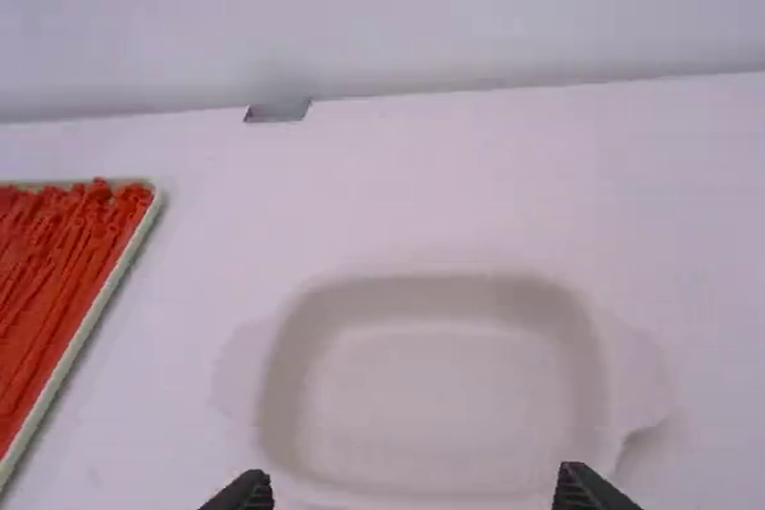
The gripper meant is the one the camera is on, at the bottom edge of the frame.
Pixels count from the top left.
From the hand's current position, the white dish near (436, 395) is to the right.
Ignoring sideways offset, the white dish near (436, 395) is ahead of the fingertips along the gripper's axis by 7 in.
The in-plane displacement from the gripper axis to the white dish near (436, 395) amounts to 1 in right and 4 in down.
